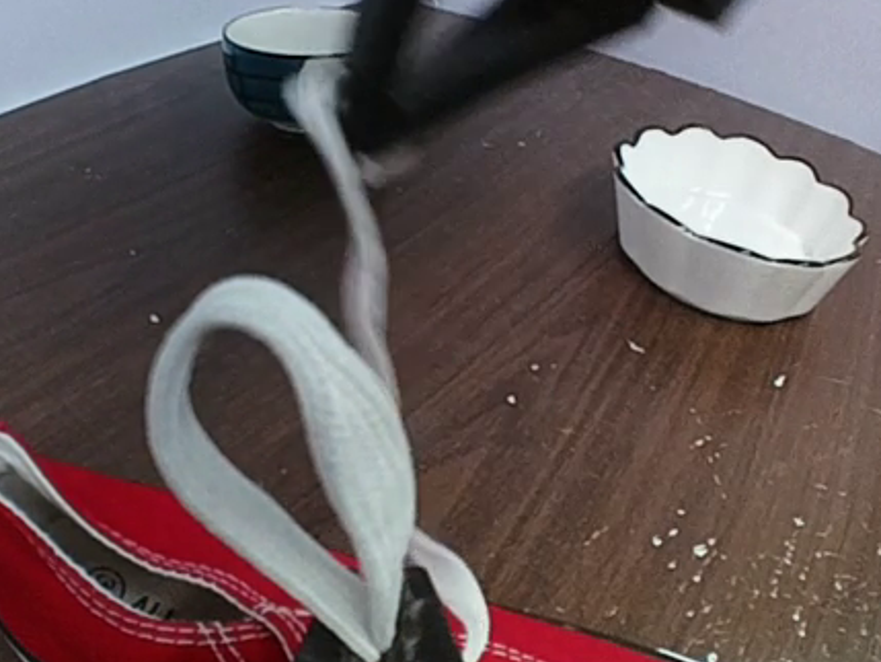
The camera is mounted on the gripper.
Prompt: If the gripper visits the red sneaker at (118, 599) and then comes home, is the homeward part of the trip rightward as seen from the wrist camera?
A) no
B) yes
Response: B)

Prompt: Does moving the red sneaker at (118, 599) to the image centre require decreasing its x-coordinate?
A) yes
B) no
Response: B)

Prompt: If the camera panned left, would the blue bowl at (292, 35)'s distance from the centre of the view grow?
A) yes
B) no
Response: B)

